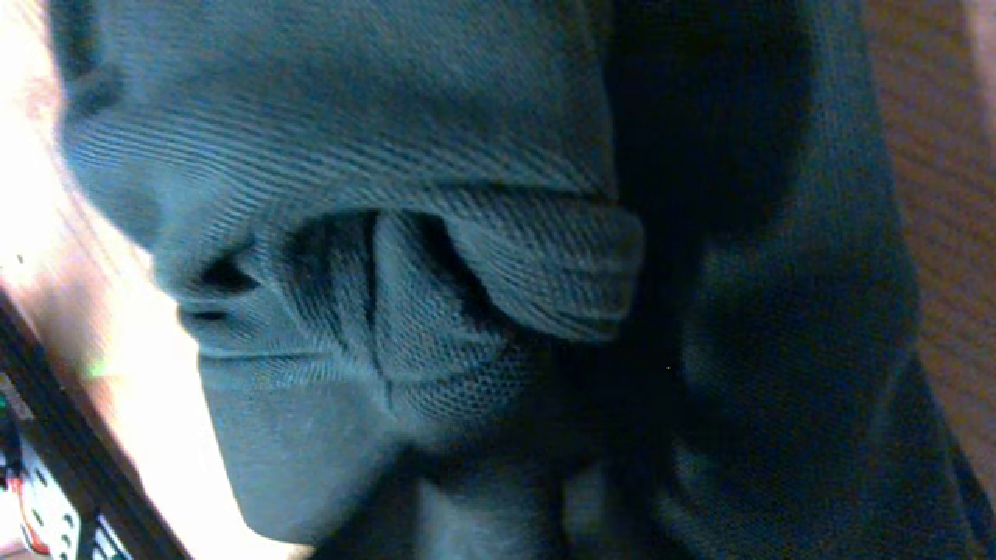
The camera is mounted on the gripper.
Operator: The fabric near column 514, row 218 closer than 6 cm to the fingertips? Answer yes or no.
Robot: Yes
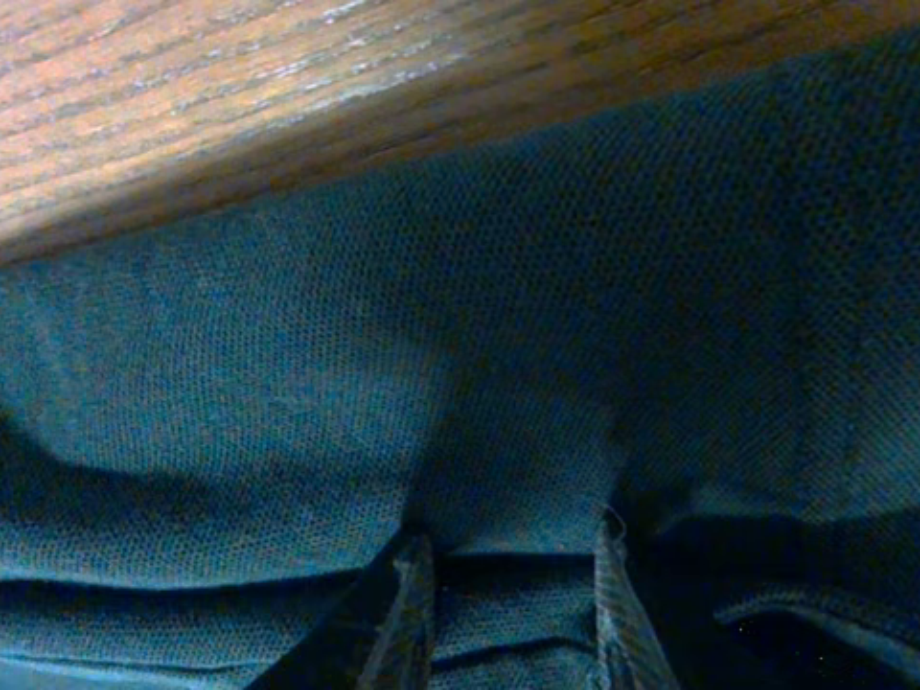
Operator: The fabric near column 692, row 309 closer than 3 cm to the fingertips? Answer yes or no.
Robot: No
